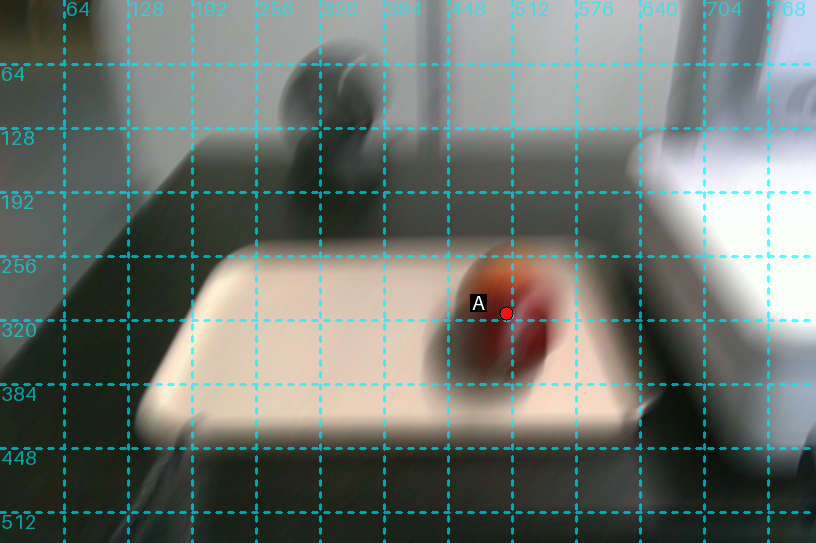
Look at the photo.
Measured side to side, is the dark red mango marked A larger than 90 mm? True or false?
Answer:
False.
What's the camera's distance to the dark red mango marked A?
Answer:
Approximately 441 mm.
